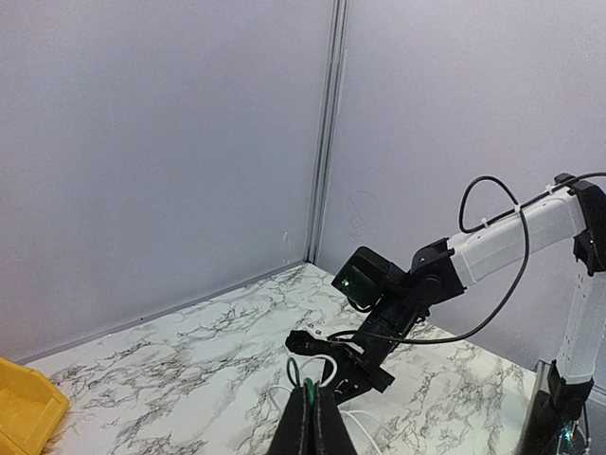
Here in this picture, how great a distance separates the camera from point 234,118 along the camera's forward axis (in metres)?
0.652

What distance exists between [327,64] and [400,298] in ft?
2.216

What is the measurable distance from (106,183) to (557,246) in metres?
0.896

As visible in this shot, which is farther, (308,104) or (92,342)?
(308,104)

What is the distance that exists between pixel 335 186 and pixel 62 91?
0.723 metres

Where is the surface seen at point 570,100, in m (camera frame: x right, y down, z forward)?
(0.516, -0.262, 0.446)

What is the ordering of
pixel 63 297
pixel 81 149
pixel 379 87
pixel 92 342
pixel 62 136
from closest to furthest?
1. pixel 62 136
2. pixel 81 149
3. pixel 63 297
4. pixel 92 342
5. pixel 379 87

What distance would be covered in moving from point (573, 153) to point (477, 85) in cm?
24.9

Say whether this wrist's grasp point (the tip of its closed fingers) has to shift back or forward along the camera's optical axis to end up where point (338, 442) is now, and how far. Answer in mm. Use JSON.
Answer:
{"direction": "back", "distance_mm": 31}

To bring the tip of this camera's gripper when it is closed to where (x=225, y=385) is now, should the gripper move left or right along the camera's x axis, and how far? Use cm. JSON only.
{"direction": "left", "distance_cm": 14.2}

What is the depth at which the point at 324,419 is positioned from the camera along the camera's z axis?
71mm

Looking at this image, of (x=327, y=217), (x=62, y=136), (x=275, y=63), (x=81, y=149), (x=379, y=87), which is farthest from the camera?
(x=327, y=217)

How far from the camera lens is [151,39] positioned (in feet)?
1.491

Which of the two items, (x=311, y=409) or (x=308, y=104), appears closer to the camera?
(x=311, y=409)

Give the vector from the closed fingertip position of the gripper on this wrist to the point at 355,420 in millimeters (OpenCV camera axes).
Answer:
(74, 245, 356)

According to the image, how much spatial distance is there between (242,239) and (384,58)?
22.98 inches

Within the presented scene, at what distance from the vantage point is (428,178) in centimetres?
71.2

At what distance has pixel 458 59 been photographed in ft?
1.923

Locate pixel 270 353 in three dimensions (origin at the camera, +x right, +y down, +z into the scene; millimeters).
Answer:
(-74, 228, 582)

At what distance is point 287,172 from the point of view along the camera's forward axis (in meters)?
0.830

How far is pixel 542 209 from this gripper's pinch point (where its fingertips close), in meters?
0.355

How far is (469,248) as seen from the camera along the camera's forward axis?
1.155 feet

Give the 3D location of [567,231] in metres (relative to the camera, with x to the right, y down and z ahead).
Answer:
(0.310, -0.002, 0.296)

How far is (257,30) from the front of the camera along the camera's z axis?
23.74 inches

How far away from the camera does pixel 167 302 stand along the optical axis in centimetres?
67.2

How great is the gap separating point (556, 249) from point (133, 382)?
0.857 metres

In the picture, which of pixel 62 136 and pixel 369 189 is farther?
pixel 369 189
